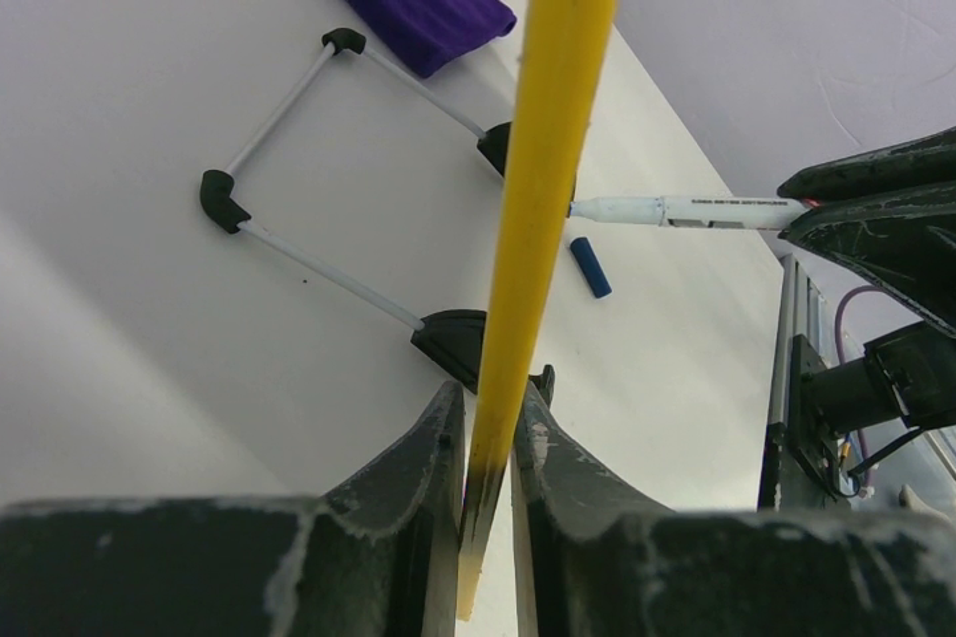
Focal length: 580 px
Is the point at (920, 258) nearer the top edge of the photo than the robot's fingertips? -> yes
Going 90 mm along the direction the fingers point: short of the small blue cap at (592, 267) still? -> yes
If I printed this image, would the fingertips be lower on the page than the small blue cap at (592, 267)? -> yes
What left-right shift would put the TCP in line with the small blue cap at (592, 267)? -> 69 mm right
